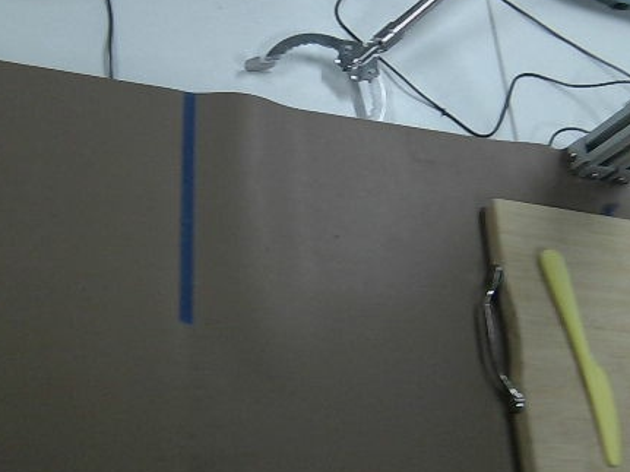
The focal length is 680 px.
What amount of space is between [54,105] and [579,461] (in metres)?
0.501

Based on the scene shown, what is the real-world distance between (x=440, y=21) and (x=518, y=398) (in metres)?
0.445

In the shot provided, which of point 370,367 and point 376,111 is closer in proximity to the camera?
point 370,367

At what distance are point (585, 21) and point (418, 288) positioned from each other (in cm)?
53.4

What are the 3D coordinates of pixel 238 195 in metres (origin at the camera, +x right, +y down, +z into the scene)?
(-0.060, -0.033, 0.537)

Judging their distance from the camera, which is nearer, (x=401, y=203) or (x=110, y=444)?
(x=110, y=444)

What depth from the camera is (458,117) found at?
0.743 m

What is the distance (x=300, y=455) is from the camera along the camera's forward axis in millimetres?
488

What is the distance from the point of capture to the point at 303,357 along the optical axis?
51.4cm

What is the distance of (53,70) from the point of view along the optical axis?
50.5 cm

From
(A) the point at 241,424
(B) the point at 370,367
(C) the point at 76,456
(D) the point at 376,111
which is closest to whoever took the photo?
(C) the point at 76,456

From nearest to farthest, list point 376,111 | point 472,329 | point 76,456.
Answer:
point 76,456 → point 472,329 → point 376,111

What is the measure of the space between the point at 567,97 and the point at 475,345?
1.328 feet

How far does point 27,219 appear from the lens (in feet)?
1.516

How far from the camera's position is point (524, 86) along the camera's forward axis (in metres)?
0.808

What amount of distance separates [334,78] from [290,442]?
0.378 meters

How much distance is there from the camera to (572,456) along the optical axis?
1.862ft

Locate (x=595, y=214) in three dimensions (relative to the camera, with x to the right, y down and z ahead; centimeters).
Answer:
(28.4, -2.3, 70.2)

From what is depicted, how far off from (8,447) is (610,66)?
82.3 cm

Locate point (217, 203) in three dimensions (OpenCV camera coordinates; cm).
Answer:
(-7.6, -2.5, 52.7)

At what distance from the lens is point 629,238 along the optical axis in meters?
0.691

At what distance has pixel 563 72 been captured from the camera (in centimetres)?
84.9

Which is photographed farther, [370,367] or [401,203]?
[401,203]
